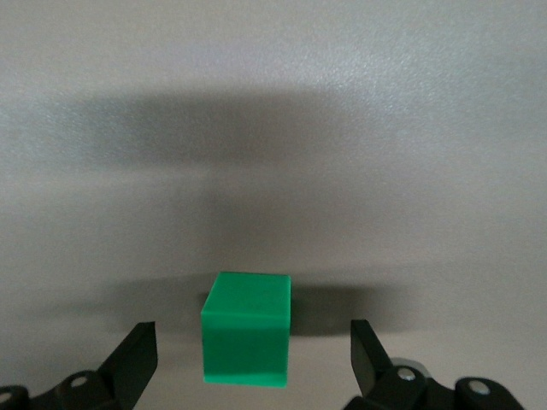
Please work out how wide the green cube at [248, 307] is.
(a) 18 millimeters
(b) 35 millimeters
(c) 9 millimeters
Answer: (b)
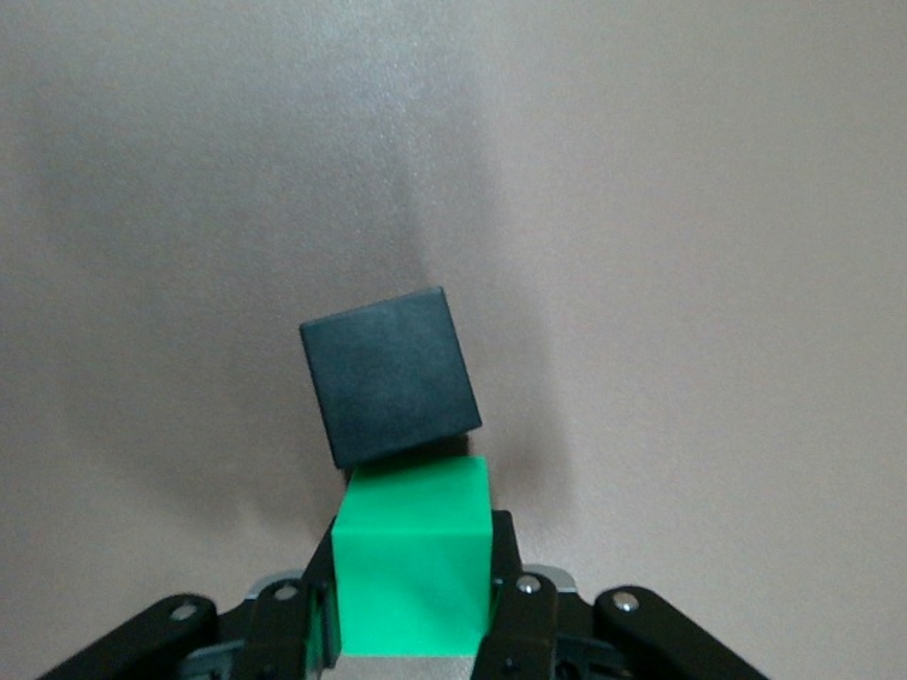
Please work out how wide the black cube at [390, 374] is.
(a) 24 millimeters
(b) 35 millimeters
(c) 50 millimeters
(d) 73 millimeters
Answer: (b)
